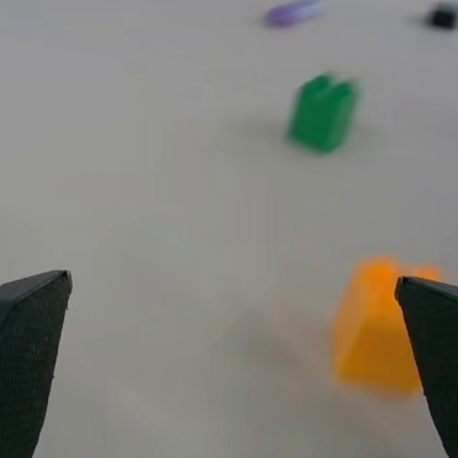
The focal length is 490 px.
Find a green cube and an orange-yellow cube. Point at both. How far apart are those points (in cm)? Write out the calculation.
Green cube: pixel (326, 103), depth ≈ 29.8 cm
Orange-yellow cube: pixel (362, 362), depth ≈ 16.9 cm
Gap in the image plane ≈ 13.4 cm
Depth gap = 29.8 - 16.9 = 12.9 cm
Straight-line distance = sqrt(gap in the image plane^2 + depth gap^2) = sqrt(13.4^2 + 12.9^2) = 18.6 cm
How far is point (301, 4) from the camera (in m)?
0.564
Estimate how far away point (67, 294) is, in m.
0.103
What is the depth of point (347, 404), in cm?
16.2
